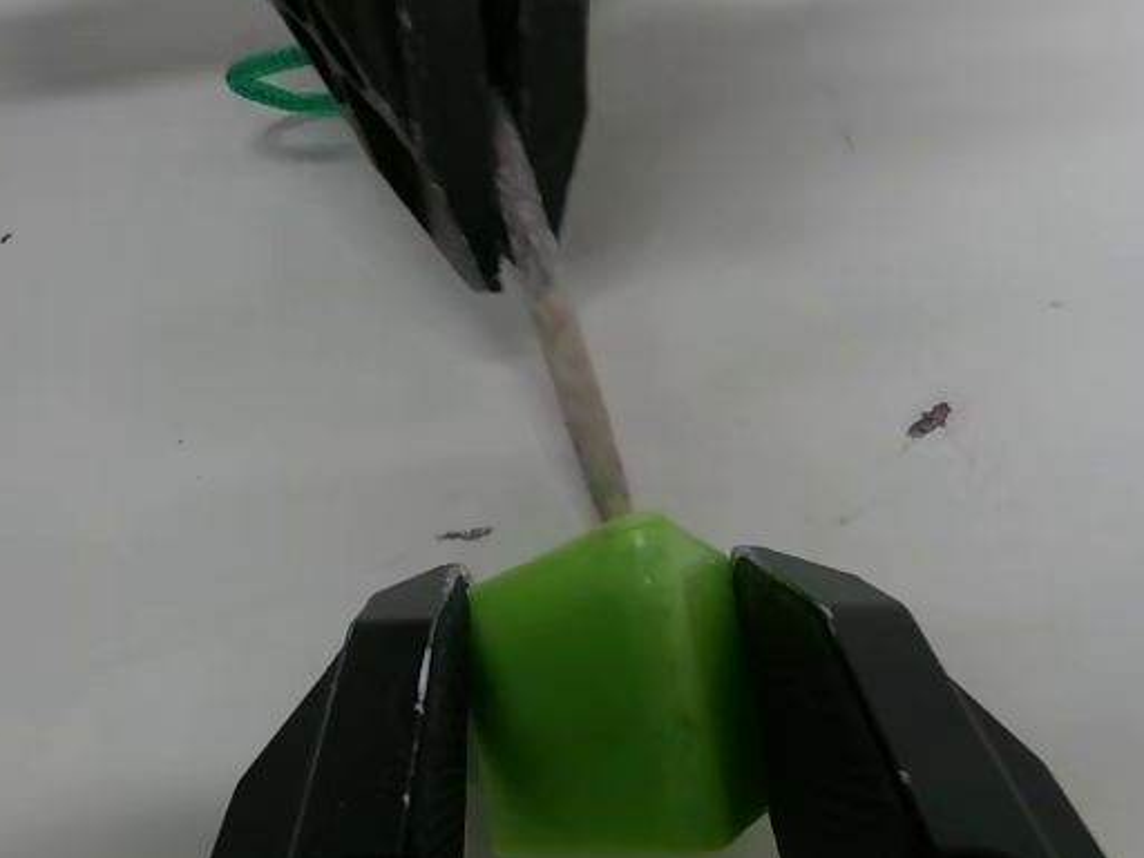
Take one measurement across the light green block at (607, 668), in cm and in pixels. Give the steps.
Real size ≈ 3.0 cm
Edges: (586, 534), (636, 854)
Size in pixels = √((636 - 586)² + (854 - 534)²) = 324 px
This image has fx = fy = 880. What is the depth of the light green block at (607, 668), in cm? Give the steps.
Depth = focal length · real size / size in pixels = 880 · 3.0 / 324 = 8.1 cm
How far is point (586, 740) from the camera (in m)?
0.083
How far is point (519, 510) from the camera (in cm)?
11.0
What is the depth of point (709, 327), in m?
0.115
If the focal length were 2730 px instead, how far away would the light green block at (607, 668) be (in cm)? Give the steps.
Depth = focal length · real size / size in pixels = 2730 · 3.0 / 324 = 25.3 cm
